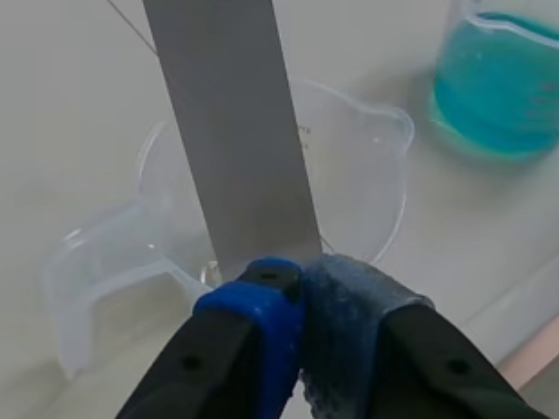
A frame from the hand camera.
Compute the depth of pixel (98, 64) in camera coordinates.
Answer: 39.1cm
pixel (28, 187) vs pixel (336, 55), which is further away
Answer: Pixel (336, 55)
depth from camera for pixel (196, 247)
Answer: 33.0cm
